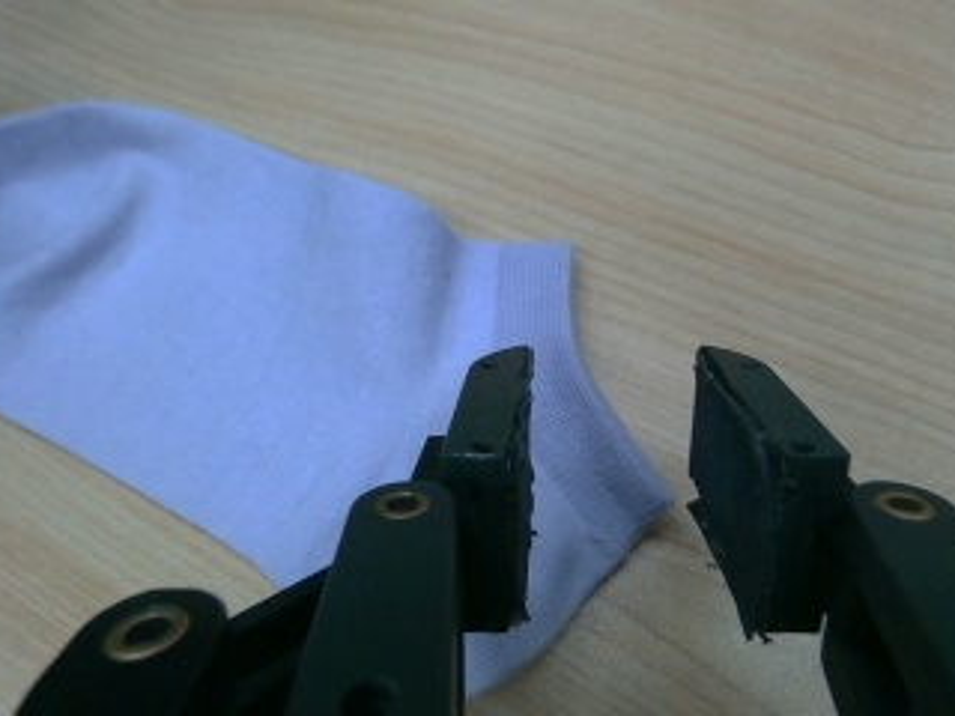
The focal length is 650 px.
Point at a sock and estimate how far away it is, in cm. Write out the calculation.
Location: (213, 308)
Edges: (191, 520), (378, 184)
Size in the image = √((378 − 191)² + (520 − 184)²) = 385 px
Real size ≈ 8.4 cm
Depth = focal length × real size / size in the image = 650 × 8.4 / 385 = 14.2 cm
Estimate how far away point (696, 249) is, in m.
0.15
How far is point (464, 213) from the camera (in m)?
0.16
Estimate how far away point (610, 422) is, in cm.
11.5
